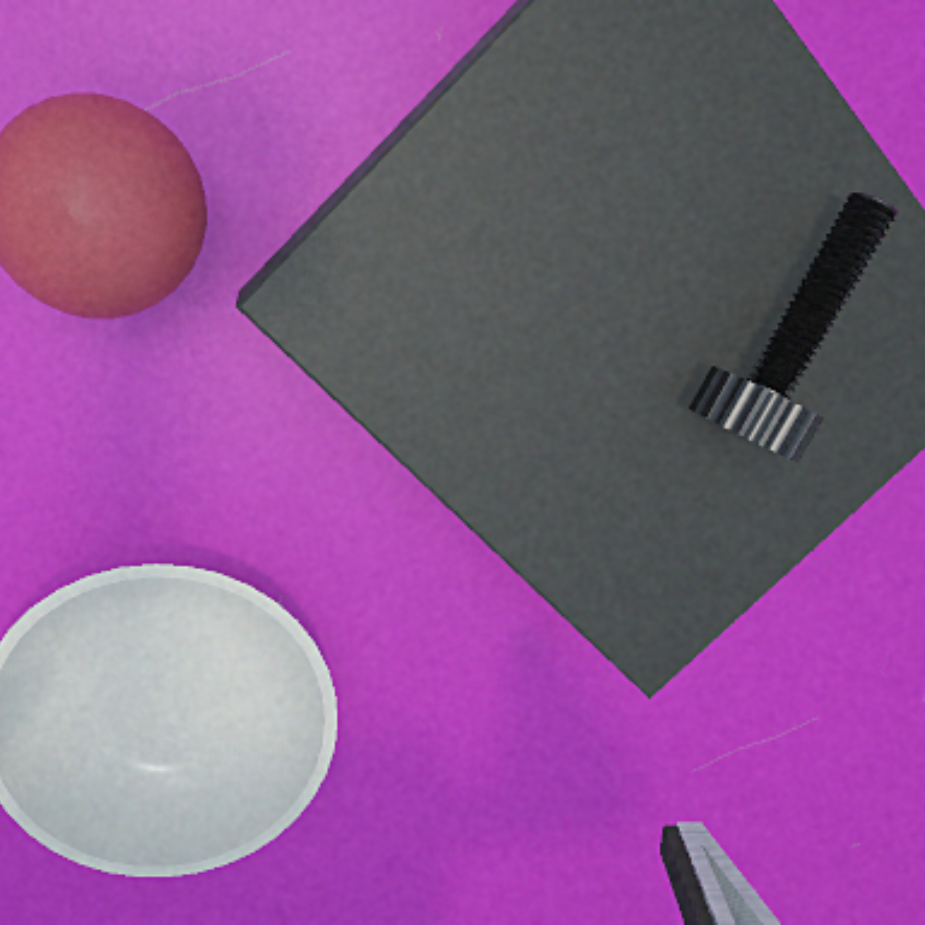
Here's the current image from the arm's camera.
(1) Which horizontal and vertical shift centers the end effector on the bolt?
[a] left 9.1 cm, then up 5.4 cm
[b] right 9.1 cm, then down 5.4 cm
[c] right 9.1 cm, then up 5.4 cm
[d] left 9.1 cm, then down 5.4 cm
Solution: c
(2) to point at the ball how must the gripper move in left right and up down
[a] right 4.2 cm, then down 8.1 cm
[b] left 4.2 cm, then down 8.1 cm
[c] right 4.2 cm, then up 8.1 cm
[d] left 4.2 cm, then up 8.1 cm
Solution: d
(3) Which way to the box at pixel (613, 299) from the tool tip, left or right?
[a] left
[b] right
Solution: b
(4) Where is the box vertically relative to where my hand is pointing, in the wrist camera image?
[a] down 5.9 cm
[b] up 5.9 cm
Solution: b
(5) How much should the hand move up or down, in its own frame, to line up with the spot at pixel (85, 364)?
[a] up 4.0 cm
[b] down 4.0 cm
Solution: a
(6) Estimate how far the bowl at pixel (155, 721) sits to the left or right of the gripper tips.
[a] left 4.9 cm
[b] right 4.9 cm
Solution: a
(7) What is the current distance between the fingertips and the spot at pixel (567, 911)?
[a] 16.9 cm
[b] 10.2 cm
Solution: a
